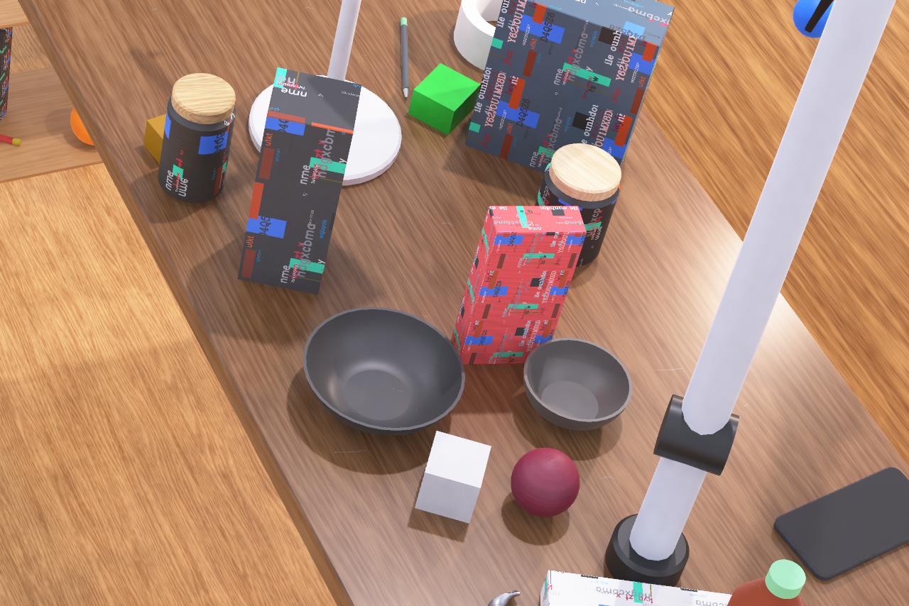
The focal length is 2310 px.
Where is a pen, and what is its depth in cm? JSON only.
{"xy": [405, 57], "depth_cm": 247.6}
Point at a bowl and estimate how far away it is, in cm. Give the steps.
Position in the image: (383, 370)
Edges: (305, 371), (464, 371)
Span in pixels = 464 - 305 = 159 px
Real span ≈ 14.7 cm
Distance = focal length * real span / span in pixels = 2310 * 14.7 / 159 = 213.6 cm
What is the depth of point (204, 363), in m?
3.16
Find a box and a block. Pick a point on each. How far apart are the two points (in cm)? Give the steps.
Box: pixel (298, 180), depth ≈ 211.4 cm
Block: pixel (444, 98), depth ≈ 240.0 cm
Offset in the image plane ≈ 16.6 cm
Depth offset = 240.0 - 211.4 = 28.6 cm
Total distance = sqrt(offset in the image plane^2 + depth offset^2) = sqrt(16.6^2 + 28.6^2) = 33.1 cm
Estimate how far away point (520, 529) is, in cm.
206.7
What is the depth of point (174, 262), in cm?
221.1
